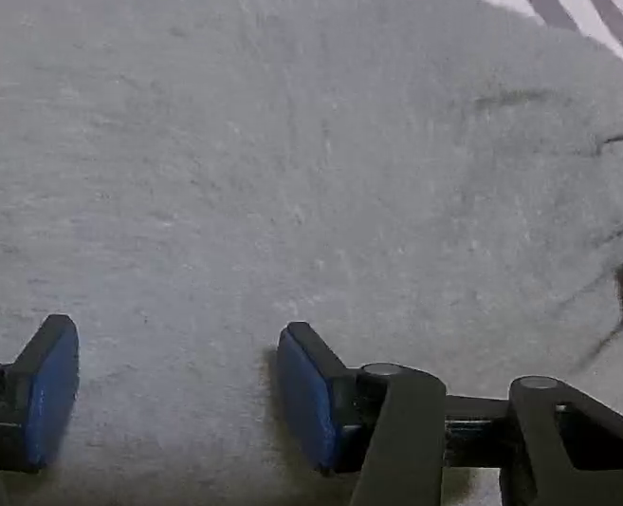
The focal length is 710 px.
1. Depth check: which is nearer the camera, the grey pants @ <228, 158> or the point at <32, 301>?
The point at <32, 301>.
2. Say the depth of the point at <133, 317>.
16 centimeters.
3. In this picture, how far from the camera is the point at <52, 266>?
16 centimeters.
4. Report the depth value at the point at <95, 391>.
14 centimeters.
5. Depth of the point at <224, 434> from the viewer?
15 centimeters.
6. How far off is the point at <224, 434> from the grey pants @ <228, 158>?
8 centimeters.
